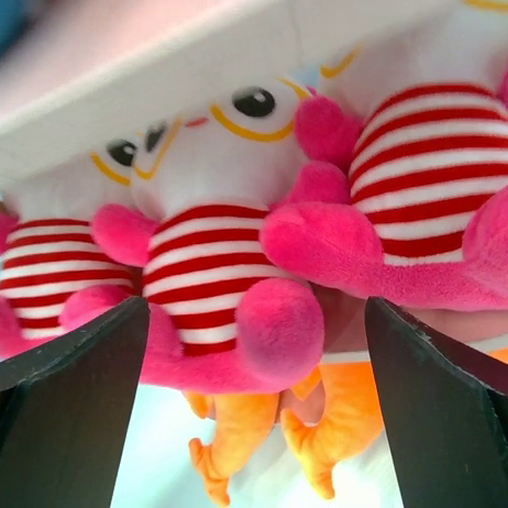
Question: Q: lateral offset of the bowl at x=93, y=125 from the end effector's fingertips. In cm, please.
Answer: Bowl not found.

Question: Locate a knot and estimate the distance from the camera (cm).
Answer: Not found.

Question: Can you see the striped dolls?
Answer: Yes.

